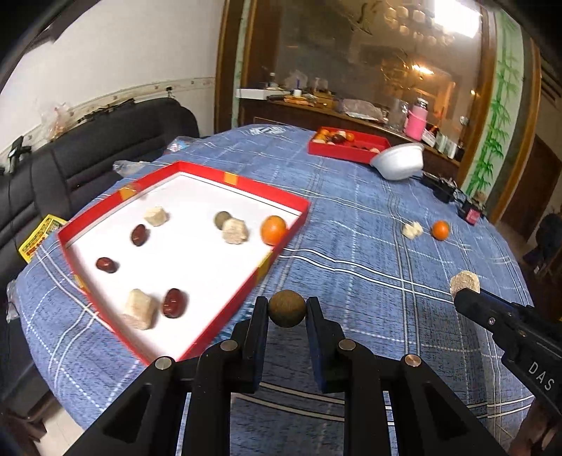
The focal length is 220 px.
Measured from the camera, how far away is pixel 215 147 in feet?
1.586

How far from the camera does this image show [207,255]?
22.2cm

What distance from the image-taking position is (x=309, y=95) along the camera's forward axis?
2.935 ft

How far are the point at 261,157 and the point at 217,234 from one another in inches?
11.20

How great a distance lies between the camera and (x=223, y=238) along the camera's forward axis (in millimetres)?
233

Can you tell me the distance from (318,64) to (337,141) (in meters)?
0.734

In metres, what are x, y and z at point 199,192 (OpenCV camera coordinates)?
(-0.130, -0.089, 0.316)

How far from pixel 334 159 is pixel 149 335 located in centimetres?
54.2

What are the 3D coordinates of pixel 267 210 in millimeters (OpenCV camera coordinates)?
(-21, -53, 298)

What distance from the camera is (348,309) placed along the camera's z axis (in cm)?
19.9

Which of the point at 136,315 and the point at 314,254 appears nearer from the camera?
the point at 136,315

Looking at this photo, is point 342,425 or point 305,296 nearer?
point 342,425

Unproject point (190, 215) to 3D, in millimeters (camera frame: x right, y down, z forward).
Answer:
(-122, -44, 269)

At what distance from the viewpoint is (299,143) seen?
572 millimetres

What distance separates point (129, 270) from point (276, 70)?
1.426 m

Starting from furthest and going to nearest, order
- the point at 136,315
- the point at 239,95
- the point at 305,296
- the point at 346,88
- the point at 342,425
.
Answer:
1. the point at 239,95
2. the point at 346,88
3. the point at 305,296
4. the point at 136,315
5. the point at 342,425

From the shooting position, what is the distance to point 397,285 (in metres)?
0.228

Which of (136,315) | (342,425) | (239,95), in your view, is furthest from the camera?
(239,95)

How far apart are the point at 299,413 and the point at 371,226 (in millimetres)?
269

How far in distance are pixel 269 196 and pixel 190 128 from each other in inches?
47.31

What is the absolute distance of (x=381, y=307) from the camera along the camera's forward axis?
0.203 m

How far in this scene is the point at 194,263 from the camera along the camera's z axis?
21.2cm

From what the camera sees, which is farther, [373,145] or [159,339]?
[373,145]
